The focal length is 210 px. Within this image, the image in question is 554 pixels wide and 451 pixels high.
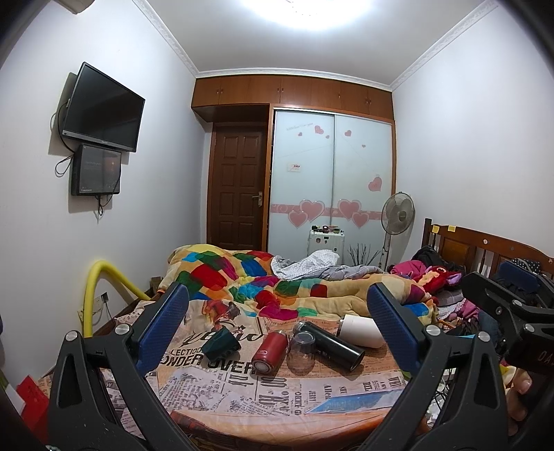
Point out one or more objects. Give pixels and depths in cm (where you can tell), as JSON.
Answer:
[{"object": "newspaper-print sheet", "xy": [277, 391], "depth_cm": 36.1}, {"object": "black flask", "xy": [328, 341], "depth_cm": 46.4}, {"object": "red bottle", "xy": [270, 351], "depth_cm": 43.0}, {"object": "clear cup", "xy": [302, 350]}]

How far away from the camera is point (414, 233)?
1.87 meters

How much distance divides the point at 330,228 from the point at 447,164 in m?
1.36

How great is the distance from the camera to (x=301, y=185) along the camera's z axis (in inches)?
93.67

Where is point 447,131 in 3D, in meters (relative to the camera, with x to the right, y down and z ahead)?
(1.423, -0.772, 1.239)

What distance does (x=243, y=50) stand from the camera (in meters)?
1.72

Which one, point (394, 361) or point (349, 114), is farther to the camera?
point (349, 114)

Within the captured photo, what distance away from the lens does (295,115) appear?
2.28 meters

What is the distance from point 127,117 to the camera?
1.09 m

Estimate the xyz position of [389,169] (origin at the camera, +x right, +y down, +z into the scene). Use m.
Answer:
(1.359, -0.658, 2.299)

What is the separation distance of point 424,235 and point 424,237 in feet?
0.05

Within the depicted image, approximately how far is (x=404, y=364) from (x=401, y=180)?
8.480 ft

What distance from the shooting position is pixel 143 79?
1196 millimetres

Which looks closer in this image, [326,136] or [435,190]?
[435,190]

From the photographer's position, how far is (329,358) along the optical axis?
44.8 cm

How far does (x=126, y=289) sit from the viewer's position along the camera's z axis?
1.30m

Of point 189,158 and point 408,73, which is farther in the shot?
point 189,158

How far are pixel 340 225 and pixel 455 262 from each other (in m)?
1.41
